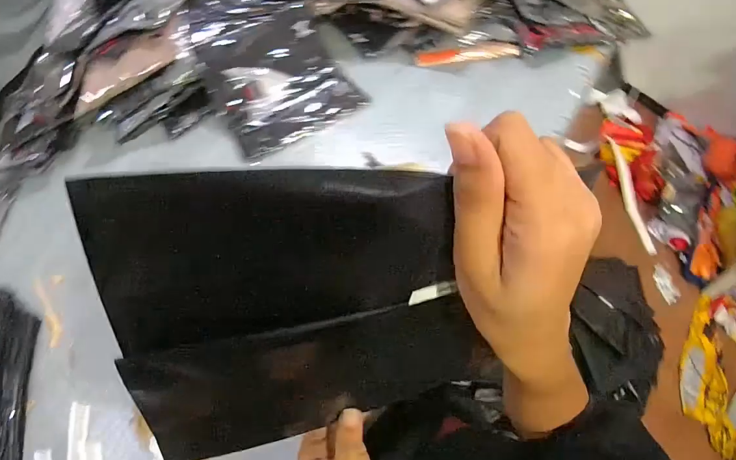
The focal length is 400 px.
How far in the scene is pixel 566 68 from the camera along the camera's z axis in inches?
23.55

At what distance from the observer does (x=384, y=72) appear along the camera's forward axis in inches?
24.41

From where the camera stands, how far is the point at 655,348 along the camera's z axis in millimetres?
849

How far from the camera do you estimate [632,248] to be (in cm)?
112.5

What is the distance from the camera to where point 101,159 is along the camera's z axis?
24.00 inches

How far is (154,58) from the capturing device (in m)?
0.52

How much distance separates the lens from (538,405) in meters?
0.27

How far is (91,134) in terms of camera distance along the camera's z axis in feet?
1.98

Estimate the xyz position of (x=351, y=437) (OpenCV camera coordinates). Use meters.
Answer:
(-0.009, 0.132, 0.232)

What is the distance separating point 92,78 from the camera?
0.54m

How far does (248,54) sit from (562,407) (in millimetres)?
631

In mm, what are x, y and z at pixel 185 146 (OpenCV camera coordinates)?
(-285, -138, 578)

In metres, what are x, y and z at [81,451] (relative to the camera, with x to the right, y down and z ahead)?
(-0.380, 0.286, 0.367)
